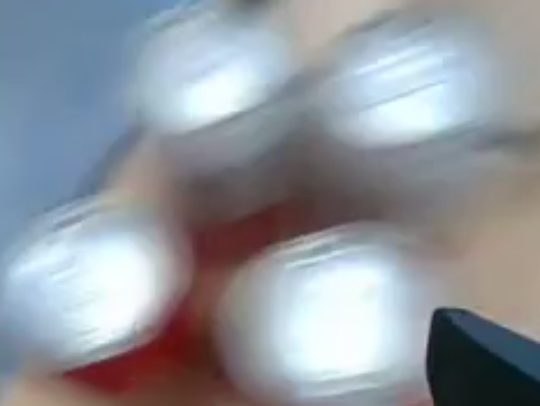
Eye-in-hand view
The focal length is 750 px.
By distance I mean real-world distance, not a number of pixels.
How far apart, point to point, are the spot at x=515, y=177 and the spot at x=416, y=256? 331 millimetres.
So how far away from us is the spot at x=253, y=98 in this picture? 251 millimetres.
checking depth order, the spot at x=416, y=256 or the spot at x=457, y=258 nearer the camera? The spot at x=416, y=256.
